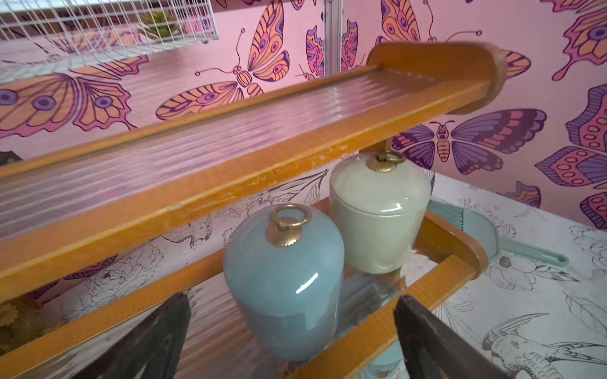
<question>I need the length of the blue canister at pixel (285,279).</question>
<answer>9.6cm</answer>
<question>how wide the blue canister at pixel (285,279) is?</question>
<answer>6.8cm</answer>
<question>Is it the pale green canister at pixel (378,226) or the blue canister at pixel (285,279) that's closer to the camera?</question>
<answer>the blue canister</answer>
